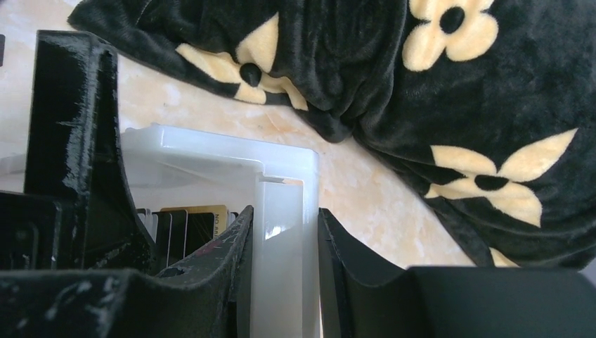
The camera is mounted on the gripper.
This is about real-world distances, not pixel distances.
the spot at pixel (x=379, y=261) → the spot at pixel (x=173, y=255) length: 118 millimeters
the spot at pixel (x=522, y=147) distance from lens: 322 millimeters
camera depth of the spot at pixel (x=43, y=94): 90 millimeters
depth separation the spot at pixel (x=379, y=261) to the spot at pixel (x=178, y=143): 68 millimeters
